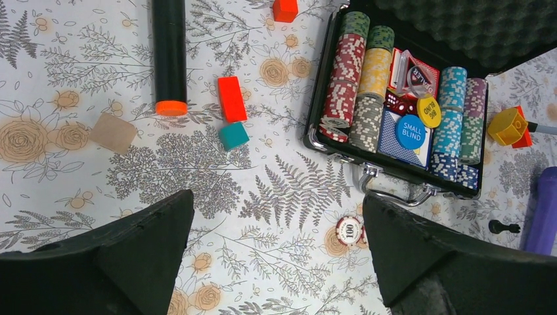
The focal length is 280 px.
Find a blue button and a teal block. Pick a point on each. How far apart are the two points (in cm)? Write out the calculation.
Blue button: pixel (410, 131), depth: about 39.6 cm
Teal block: pixel (233, 136), depth: about 31.8 cm
Gap across the image: about 23.6 cm
Depth gap = 39.6 - 31.8 = 7.8 cm
Straight-line distance = sqrt(gap across the image^2 + depth gap^2) = sqrt(23.6^2 + 7.8^2) = 24.9 cm
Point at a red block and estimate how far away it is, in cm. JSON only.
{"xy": [231, 98], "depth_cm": 33.1}
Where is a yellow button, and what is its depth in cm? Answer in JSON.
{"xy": [429, 112], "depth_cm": 40.9}
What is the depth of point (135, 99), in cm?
31.0
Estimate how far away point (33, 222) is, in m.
0.266
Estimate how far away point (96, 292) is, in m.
0.072
